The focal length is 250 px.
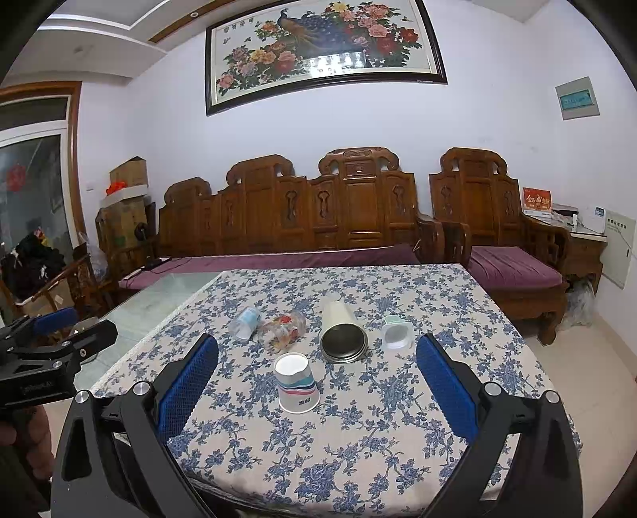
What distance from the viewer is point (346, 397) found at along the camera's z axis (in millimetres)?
369

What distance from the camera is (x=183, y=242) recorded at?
6.053 feet

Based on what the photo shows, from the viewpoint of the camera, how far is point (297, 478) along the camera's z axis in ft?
0.763

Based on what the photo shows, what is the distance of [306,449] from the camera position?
279 mm

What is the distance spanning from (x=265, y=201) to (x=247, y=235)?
11.12 inches

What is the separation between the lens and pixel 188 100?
1.522m

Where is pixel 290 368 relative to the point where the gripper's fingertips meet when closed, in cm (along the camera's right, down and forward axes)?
(-4.0, 11.1, 21.1)

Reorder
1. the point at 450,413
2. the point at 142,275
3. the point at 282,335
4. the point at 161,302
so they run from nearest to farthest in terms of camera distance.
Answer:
the point at 450,413 → the point at 282,335 → the point at 161,302 → the point at 142,275

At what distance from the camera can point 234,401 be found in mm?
370

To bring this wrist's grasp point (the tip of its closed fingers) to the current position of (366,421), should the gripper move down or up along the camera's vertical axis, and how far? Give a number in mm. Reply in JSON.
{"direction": "down", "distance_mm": 197}

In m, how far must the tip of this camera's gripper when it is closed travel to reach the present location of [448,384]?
0.072

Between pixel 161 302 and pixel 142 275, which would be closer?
pixel 161 302

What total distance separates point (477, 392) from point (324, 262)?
1279mm

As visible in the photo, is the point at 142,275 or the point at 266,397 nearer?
the point at 266,397

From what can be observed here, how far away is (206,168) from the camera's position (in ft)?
5.593

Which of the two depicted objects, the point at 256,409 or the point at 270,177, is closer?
the point at 256,409

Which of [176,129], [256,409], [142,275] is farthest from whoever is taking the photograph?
[176,129]

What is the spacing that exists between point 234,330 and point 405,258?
3.275 feet

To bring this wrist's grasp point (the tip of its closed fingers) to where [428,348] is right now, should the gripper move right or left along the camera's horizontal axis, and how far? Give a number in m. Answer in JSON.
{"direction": "right", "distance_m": 0.050}

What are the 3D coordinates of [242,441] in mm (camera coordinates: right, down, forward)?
(-113, 262, 293)

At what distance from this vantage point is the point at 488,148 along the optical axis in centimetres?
122.8

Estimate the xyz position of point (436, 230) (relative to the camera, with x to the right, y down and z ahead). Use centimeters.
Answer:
(48.6, -15.6, 90.6)

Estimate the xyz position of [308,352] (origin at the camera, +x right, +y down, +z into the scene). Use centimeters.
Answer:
(-1.7, 17.6, 49.5)

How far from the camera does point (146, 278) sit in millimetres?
1397

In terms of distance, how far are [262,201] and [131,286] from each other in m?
1.116

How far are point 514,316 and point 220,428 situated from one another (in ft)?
3.967

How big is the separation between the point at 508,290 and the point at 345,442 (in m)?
0.988
